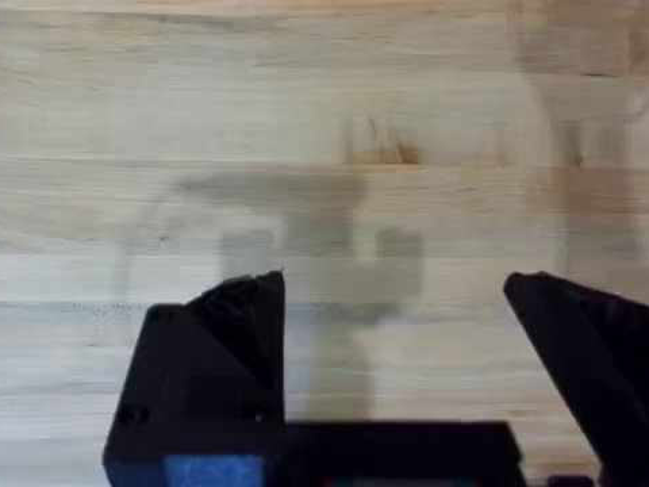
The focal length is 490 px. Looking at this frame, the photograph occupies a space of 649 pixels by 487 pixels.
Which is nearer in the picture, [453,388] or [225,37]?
[225,37]

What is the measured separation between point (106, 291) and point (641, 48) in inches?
22.80

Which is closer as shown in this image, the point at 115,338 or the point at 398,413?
the point at 115,338

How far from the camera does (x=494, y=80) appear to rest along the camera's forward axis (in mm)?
500

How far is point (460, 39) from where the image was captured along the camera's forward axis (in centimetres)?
49.4

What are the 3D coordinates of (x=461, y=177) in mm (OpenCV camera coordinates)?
(135, -65, 501)

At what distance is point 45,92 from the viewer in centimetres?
45.1

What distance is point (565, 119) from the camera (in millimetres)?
510

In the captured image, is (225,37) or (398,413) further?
(398,413)

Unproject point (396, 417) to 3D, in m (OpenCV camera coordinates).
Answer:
(0.073, 0.177, 0.508)

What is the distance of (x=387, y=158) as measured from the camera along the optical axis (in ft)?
1.613

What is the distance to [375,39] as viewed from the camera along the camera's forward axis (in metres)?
0.484

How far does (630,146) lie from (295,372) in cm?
40.4

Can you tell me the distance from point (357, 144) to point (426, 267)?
0.460ft

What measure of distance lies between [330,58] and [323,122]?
6.1cm

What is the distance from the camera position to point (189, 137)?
46.9 cm

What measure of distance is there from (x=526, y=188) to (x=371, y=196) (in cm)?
15.6

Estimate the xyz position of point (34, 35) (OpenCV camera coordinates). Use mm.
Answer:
(-274, -197, 447)

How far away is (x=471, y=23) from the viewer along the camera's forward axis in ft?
1.620

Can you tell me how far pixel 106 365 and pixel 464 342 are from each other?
36.0 cm

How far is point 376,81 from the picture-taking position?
48.7 cm
